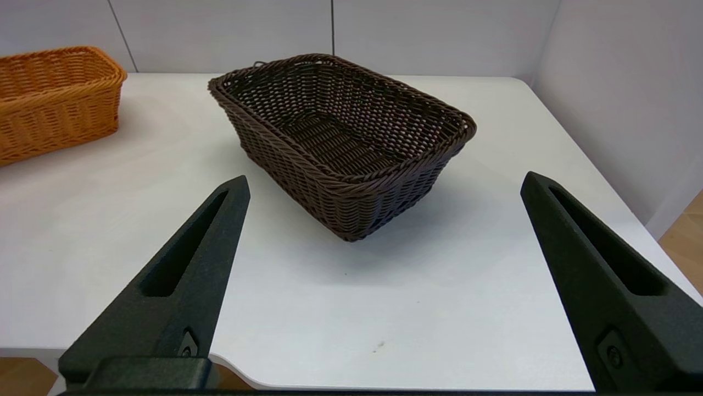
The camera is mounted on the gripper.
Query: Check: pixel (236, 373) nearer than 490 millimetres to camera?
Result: yes
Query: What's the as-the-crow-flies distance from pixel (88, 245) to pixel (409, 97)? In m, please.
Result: 0.417 metres
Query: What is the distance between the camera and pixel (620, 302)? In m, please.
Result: 0.075 metres
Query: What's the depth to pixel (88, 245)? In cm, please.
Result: 39.0 centimetres
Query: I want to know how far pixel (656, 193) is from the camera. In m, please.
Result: 0.459 metres
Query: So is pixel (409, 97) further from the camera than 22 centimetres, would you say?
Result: yes
